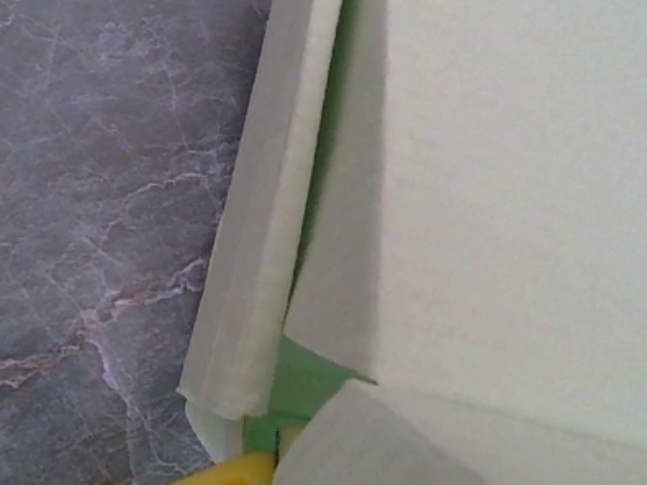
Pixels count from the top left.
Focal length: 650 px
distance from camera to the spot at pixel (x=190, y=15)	144 millimeters
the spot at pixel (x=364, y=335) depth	74 millimeters
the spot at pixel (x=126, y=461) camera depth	118 millimeters
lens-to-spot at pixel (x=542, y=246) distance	89 millimeters
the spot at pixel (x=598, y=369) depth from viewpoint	87 millimeters
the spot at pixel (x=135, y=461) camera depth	119 millimeters
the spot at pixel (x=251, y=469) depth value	81 millimeters
